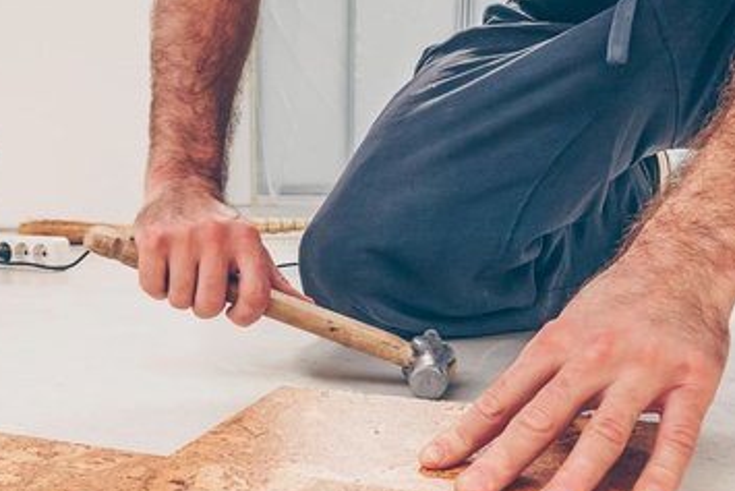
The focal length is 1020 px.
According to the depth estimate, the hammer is 69.1 cm from the camera.
